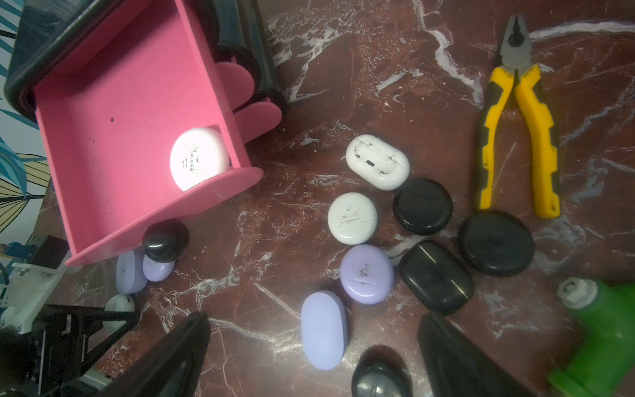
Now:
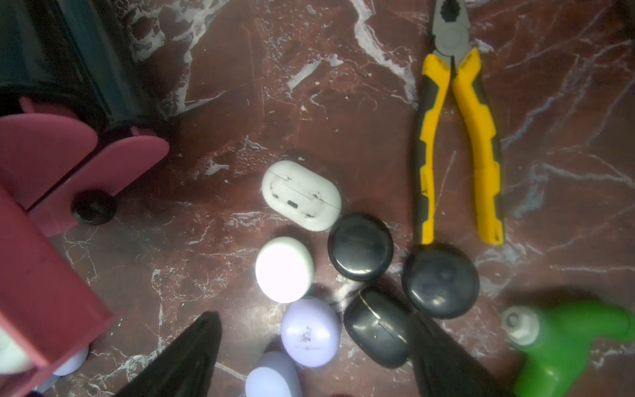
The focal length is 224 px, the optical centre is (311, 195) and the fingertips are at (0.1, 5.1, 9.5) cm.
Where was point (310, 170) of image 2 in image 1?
[387, 143]
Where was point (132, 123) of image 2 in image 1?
[266, 93]
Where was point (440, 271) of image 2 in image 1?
[495, 231]
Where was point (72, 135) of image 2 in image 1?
[246, 83]
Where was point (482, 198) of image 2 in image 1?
[539, 176]
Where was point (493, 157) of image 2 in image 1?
[550, 143]
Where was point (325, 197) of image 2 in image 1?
[398, 159]
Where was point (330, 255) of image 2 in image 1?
[394, 209]
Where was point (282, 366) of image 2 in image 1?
[336, 296]
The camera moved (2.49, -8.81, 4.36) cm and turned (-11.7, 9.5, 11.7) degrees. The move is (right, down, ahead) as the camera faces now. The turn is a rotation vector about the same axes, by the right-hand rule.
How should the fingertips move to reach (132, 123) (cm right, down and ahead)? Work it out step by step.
Same point in image 1: (266, 93)
Lens distortion: small, but non-square pixels can throw off triangulation
Depth by eye ≈ 17.1 cm
Right of the camera ≈ -13.7 cm
Down from the camera ≈ -5.2 cm
From the fingertips = (right, down, depth) - fingertips = (-13.7, -5.2, 17.1) - (0.1, 5.1, 9.5) = (-13.8, -10.3, 7.6) cm
Between the fingers? no
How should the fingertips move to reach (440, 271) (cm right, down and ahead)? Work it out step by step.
Same point in image 1: (495, 231)
Lens distortion: small
With the camera's turn undone = (495, 231) rotated by (11.7, -9.5, -11.7) degrees = (439, 153)
Shift in y = 153 - 271 = -118 px
Pixels from centre = 153 - 195 = -42 px
Depth = (focal length * move down - pixels from centre * move ahead) / shift = (224 * (-8.81) - (-42) * 4.36) / (-118) = (-1973.44 - (-183.12)) / (-118) = -1790.32 / (-118) = 15.2 cm
Right of the camera ≈ 8.8 cm
Down from the camera ≈ 4.8 cm
From the fingertips = (right, down, depth) - fingertips = (8.8, 4.8, 15.2) - (0.1, 5.1, 9.5) = (8.7, -0.3, 5.7) cm
Between the fingers? no
